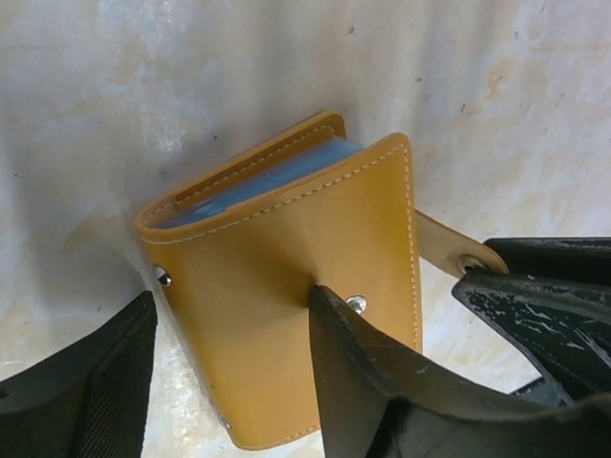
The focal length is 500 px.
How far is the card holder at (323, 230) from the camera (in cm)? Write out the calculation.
Actual span ≈ 7.7 cm
Opposite edges: (185, 337), (415, 224)
Span in the image = sqrt((415 - 185)^2 + (337 - 224)^2) = 256 px
Distance from the camera = focal length * actual span / span in the image = 500 * 7.7 / 256 = 15.0 cm
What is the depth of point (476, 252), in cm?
16.1
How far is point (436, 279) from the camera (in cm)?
22.5
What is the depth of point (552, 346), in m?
0.15
